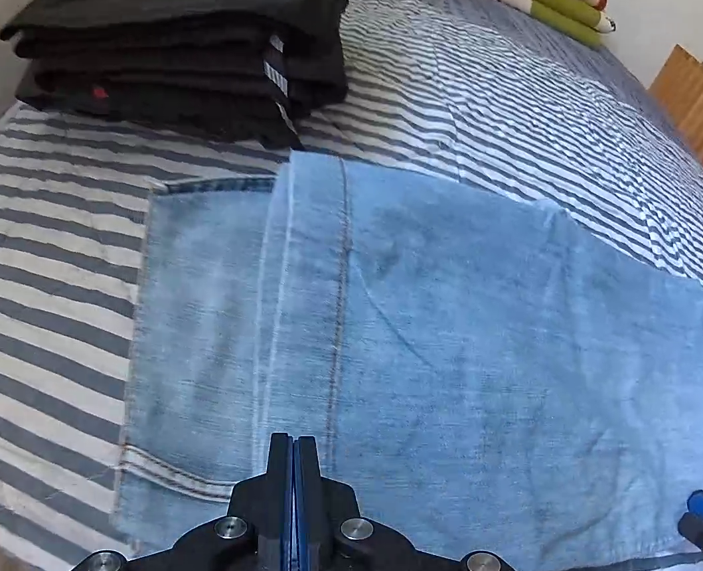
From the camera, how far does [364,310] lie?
0.668 feet

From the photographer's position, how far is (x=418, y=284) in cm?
22.3

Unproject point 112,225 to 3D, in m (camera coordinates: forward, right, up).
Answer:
(0.234, -0.154, 0.044)

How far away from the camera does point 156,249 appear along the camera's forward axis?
0.197 metres

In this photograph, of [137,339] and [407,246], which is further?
[407,246]

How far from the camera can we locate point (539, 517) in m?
0.169

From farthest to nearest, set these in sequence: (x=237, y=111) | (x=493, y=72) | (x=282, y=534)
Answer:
(x=493, y=72) > (x=237, y=111) > (x=282, y=534)

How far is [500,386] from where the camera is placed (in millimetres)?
208

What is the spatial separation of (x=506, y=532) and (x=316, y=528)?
0.462 ft

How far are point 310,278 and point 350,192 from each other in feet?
0.206

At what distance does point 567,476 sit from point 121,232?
12.08 inches

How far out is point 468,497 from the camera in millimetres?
169

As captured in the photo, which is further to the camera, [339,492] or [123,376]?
[123,376]

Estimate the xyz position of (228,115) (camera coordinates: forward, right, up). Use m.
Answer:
(0.275, -0.086, 0.128)

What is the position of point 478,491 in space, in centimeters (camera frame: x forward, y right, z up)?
(17.2, 6.4, -9.6)

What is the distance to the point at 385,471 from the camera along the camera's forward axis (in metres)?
0.168

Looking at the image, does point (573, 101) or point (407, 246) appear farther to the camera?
point (573, 101)

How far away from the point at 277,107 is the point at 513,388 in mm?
234

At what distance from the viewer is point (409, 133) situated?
0.399m

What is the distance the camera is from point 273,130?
0.292 meters

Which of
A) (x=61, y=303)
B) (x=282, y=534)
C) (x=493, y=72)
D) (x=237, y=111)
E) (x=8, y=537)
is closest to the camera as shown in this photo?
(x=282, y=534)

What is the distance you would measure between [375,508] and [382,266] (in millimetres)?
122

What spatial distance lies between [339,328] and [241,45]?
0.200 metres
